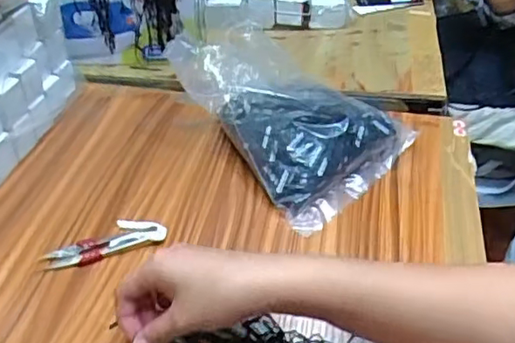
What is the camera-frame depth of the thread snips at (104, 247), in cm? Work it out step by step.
Edges: (42, 261), (163, 225)
Physical span across the view ~ 11.6 cm
Span in the image = sqrt((163 - 42)**2 + (261 - 225)**2) = 126 px
Focal length ~ 580 px
Distance = focal length * physical span / span in the image = 580 * 11.6 / 126 = 53.4 cm
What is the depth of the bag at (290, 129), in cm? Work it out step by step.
Edges: (180, 35), (332, 220)
Physical span across the view ~ 27.5 cm
Span in the image = sqrt((332 - 180)**2 + (220 - 35)**2) = 239 px
Distance = focal length * physical span / span in the image = 580 * 27.5 / 239 = 66.7 cm
